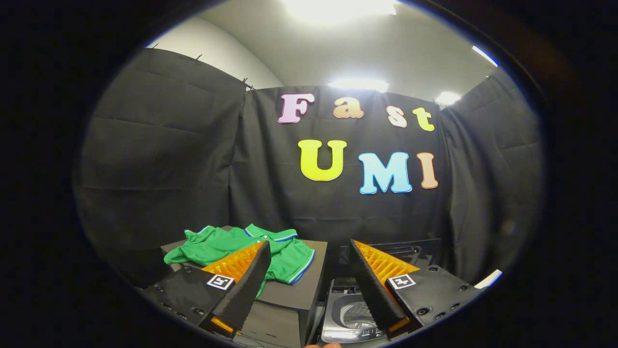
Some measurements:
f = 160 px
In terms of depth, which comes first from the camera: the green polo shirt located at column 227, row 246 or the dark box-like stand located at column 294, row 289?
the dark box-like stand

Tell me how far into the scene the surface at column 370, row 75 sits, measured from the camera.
1.913 m

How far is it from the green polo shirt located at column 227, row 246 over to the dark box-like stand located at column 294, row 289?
0.203 m

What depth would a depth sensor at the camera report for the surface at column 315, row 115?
1.083 m

